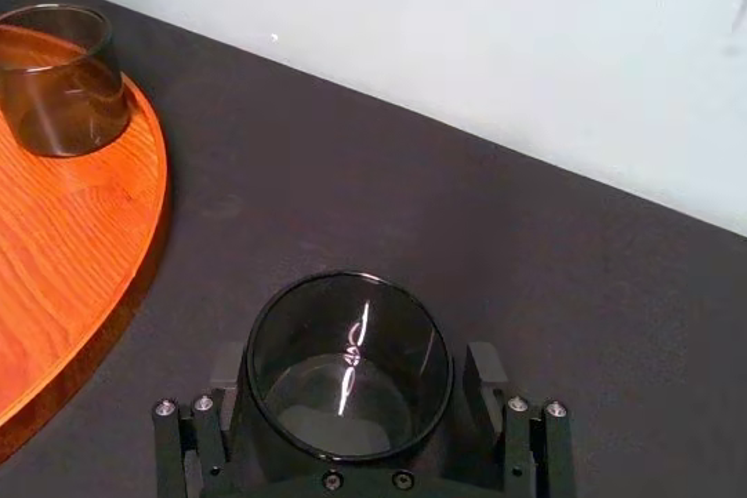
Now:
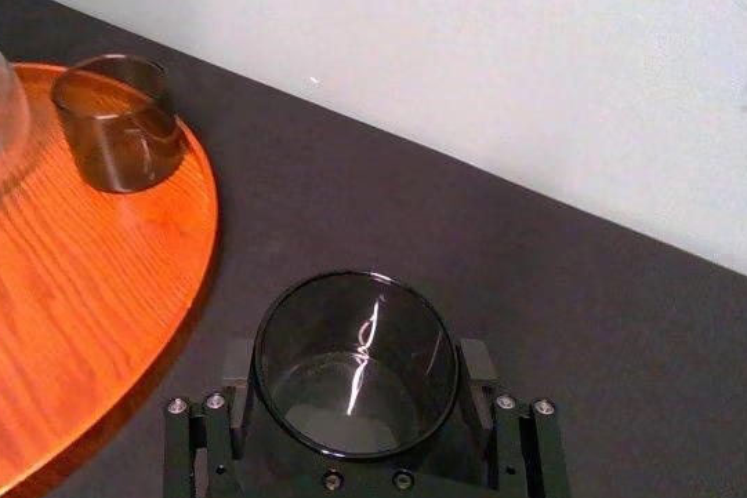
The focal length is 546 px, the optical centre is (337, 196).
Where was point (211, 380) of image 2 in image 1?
[165, 359]
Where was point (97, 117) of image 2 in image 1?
[27, 71]
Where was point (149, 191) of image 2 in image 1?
[93, 154]
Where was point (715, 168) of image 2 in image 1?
[698, 118]
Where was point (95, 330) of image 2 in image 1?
[30, 306]
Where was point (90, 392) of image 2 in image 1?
[22, 373]
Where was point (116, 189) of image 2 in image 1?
[55, 153]
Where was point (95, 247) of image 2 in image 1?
[32, 216]
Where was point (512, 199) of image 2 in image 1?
[487, 157]
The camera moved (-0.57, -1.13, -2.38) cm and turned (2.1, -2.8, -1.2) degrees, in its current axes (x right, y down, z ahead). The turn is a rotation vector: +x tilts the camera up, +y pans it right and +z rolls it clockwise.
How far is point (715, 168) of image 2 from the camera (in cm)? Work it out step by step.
Match in image 1: (698, 118)
Lens distortion: small
Corrected for the turn = (698, 118) rotated by (-2.1, 2.8, 1.2) degrees = (737, 144)
Parallax in y = 144 − 168 = -24 px
Pixels from centre = 144 − 196 = -52 px
Depth = (focal length × move down − pixels from centre × move ahead) ÷ parallax = (546 × (-1.13) − (-52) × (-2.38)) ÷ (-24) = (-616.98 − 123.76) ÷ (-24) = -740.74 ÷ (-24) = 30.9 cm
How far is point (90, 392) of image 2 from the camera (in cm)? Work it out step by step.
Match in image 1: (22, 373)
Lens distortion: small
Corrected for the turn = (22, 373) rotated by (-2.1, 2.8, 1.2) degrees = (49, 384)
Parallax in x = 49 − 90 = -41 px
Pixels from centre = 49 − 337 = -288 px
Depth = (focal length × move right − pixels from centre × move ahead) ÷ parallax = (546 × (-0.57) − (-288) × (-2.38)) ÷ (-41) = (-311.22 − 685.44) ÷ (-41) = -996.66 ÷ (-41) = 24.3 cm
